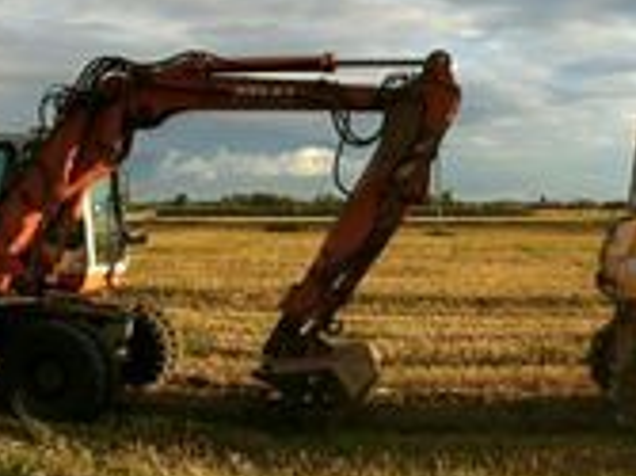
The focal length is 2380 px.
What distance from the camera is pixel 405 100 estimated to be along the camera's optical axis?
17514mm

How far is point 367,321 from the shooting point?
1092 inches

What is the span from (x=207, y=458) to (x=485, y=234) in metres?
45.5

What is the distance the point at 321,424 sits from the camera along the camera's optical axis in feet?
53.1

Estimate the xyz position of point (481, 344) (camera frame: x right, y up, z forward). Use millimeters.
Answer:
(1549, -1005, 22437)

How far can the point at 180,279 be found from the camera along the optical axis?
134 ft

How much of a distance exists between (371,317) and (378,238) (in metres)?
11.2

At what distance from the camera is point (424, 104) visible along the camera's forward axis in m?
17.4

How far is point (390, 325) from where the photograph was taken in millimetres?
26569

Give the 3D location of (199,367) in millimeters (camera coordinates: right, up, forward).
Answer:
(-1048, -1152, 21194)

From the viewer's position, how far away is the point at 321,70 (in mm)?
18036

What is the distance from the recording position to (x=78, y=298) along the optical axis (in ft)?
62.4

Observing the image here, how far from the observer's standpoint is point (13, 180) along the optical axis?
62.1ft

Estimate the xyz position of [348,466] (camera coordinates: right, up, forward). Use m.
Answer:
(0.18, -1.31, 13.61)
